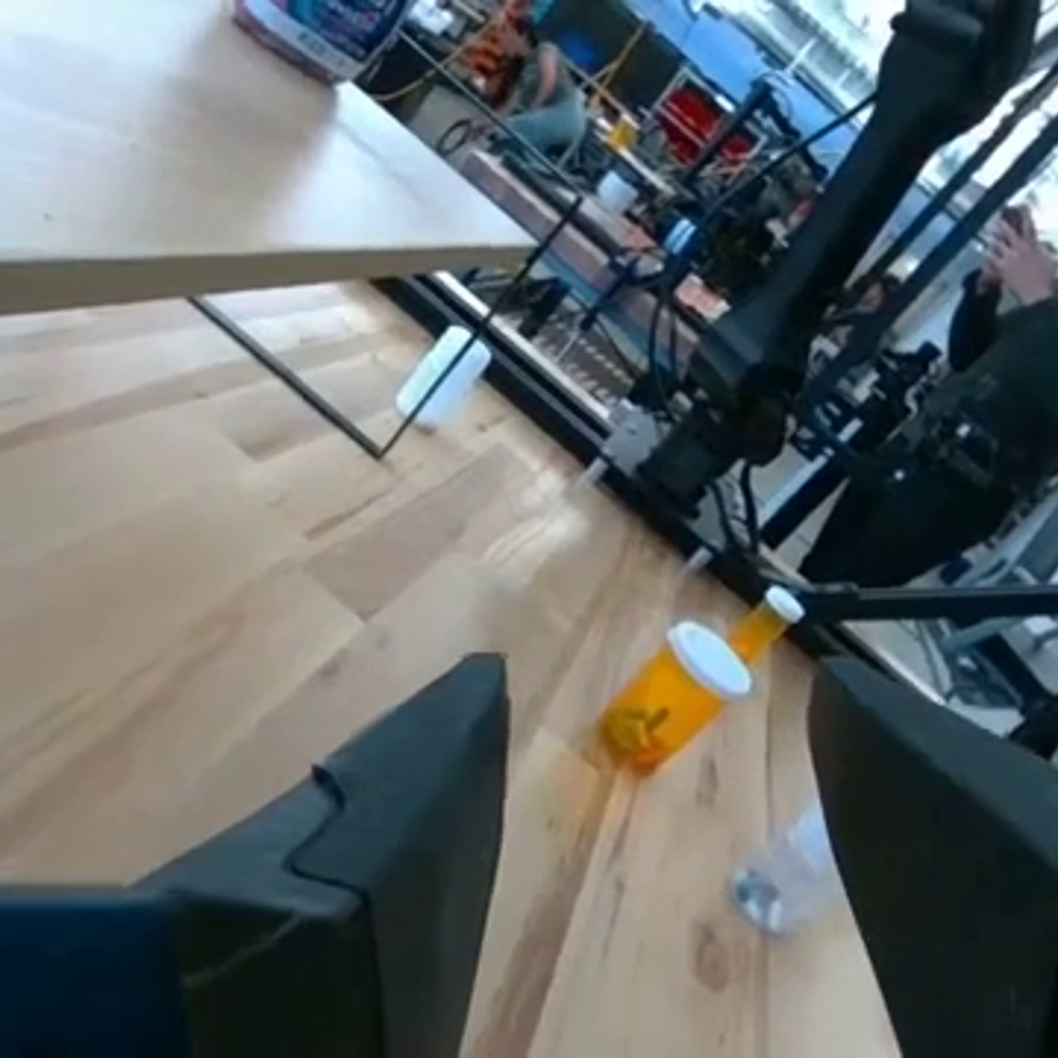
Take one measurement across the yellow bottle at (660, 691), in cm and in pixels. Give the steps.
Real span ≈ 4.0 cm
Edges: (639, 670), (699, 730)
Span in the image = √((699 − 639)² + (730 − 670)²) = 85 px
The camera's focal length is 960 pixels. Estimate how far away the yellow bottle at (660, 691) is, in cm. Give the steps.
Depth = focal length × real span / span in the image = 960 × 4.0 / 85 = 45.2 cm
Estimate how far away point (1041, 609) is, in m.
0.72
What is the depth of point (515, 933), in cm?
32.3
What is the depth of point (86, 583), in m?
0.31
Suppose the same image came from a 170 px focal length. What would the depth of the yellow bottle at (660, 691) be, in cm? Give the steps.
Depth = focal length × real span / span in the image = 170 × 4.0 / 85 = 8.0 cm
